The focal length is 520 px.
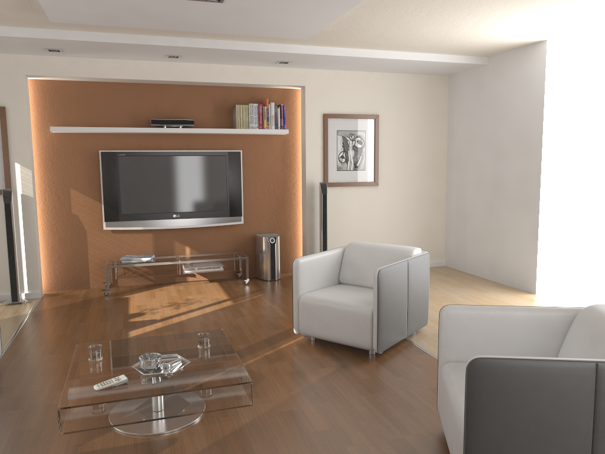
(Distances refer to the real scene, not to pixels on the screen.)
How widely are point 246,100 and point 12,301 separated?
132 inches

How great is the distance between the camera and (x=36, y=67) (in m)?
5.35

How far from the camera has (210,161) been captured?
6.15m

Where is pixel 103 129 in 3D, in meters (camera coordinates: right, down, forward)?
(-2.15, -1.06, 5.66)

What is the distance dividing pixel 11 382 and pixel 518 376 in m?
3.08

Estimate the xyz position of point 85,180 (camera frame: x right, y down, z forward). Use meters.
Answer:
(-2.42, -0.52, 5.84)

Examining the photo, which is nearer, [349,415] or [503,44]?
[349,415]

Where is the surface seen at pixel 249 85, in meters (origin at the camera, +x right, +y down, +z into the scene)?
(-0.63, -1.66, 6.15)

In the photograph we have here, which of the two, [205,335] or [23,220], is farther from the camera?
[23,220]

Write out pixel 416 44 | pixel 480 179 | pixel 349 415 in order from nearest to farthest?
pixel 349 415 → pixel 416 44 → pixel 480 179

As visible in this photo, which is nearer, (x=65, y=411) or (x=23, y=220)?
(x=65, y=411)

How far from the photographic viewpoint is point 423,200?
22.7ft

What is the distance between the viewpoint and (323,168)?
643 cm

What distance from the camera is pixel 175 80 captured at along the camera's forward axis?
578 cm

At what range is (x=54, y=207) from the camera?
577 cm

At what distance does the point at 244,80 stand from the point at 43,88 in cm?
216

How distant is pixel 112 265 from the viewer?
5612 millimetres

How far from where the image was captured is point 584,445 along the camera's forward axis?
6.39ft

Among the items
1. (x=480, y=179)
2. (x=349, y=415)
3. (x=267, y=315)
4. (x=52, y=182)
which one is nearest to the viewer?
(x=349, y=415)

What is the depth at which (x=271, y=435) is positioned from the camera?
2.70 metres

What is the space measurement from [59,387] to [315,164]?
12.9 ft

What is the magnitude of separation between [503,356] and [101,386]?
186 centimetres

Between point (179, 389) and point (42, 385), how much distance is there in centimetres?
134
